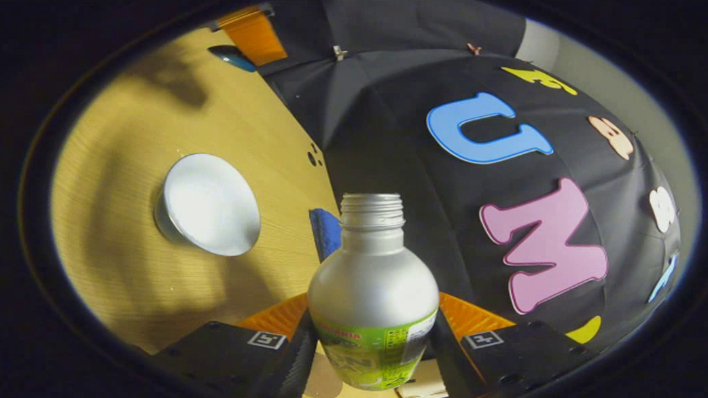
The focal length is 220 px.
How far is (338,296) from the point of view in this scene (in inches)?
3.35

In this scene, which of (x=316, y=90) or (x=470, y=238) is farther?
(x=316, y=90)

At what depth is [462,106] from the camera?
0.604 metres

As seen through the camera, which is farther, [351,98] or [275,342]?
[351,98]

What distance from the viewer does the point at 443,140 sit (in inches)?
24.34

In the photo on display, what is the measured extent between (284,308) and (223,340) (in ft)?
0.157

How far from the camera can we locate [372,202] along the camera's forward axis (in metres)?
0.093

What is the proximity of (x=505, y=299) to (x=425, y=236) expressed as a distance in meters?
0.277

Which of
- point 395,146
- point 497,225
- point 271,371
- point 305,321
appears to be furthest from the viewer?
point 395,146

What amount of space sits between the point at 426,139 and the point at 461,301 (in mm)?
635

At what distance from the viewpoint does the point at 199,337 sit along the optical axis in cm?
5.6

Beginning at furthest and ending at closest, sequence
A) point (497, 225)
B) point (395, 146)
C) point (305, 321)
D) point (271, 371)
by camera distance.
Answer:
point (395, 146) → point (497, 225) → point (305, 321) → point (271, 371)

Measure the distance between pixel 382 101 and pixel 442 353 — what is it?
758 mm

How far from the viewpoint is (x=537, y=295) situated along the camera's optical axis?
32.9cm

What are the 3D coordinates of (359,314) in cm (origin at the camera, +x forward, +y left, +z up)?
(7.8, -0.2, -5.2)

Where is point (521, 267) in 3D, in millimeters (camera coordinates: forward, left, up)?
(381, -382, -161)

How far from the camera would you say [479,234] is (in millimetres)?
471

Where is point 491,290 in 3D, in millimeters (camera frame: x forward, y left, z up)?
(393, -311, -223)

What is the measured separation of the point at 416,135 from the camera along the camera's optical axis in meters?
0.662

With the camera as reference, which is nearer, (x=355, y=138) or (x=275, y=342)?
(x=275, y=342)

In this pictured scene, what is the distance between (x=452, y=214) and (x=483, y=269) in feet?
0.584

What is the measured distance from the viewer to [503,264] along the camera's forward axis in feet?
1.336

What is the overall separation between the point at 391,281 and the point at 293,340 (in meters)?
0.051
